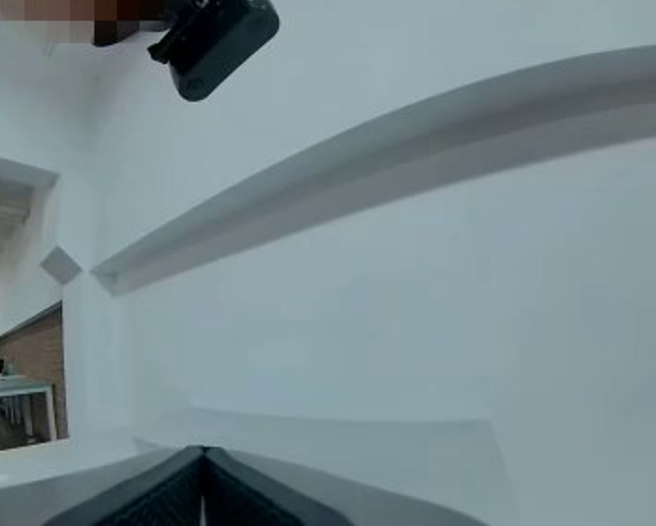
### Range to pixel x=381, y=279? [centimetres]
79.2

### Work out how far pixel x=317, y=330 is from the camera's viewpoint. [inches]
32.7

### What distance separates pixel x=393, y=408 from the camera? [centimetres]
71.8

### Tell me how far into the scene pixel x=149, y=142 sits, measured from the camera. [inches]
42.3

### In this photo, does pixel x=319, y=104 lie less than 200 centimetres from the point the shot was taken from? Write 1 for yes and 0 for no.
1

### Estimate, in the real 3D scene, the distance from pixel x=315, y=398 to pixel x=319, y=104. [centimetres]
82.1

